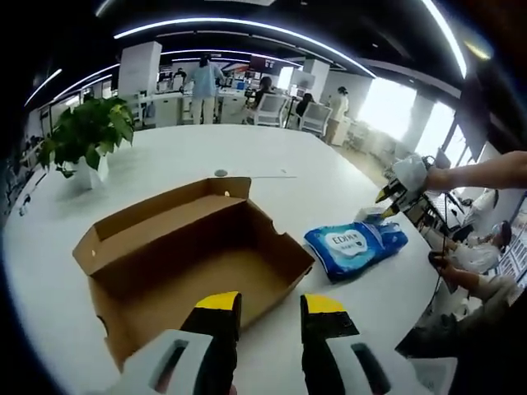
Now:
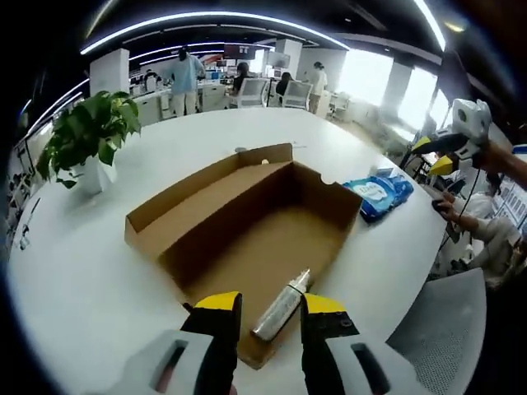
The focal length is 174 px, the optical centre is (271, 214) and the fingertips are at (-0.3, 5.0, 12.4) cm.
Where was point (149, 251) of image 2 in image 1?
[87, 267]
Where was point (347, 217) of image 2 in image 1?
[295, 273]
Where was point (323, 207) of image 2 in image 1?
[273, 257]
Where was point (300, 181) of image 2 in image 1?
[254, 223]
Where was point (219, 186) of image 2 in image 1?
[178, 211]
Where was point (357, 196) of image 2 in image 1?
[308, 252]
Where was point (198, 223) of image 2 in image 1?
[134, 249]
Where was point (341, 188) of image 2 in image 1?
[290, 241]
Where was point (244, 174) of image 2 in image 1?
[202, 204]
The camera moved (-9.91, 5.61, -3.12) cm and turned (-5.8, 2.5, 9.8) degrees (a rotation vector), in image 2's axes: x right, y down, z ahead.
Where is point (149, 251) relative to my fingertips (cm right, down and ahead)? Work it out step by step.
Same point in image 1: (87, 267)
Lens distortion: too large to triangulate
Depth: about 17.2 cm
Right of the camera: about -15.1 cm
Down from the camera: about 4.5 cm
From the fingertips = (right, down, depth) - fingertips = (-15.1, 4.5, 17.2) - (-0.3, 5.0, 12.4) = (-14.8, -0.5, 4.8) cm
Is that point where the fingertips would close? no
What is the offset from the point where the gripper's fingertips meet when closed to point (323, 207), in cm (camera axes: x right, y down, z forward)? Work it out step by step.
Same point in image 1: (273, 257)
Lens distortion: small
Without the rotation = (273, 257) rotated by (5.8, -2.5, -9.8) degrees = (271, 238)
Disparity in x = 271 - 323 = -52 px
Pixels from centre = 271 - 271 = 0 px
Depth = (focal length * move right - pixels from centre * move ahead) / disparity = (174 * (-9.91) - 0 * (-3.12)) / (-52) = (-1724.34 - 0) / (-52) = -1724.34 / (-52) = 33.2 cm
Right of the camera: about 10.1 cm
Down from the camera: about -1.3 cm
From the fingertips = (right, down, depth) - fingertips = (10.1, -1.3, 33.2) - (-0.3, 5.0, 12.4) = (10.4, -6.3, 20.8) cm
Is that point where the fingertips would close? no
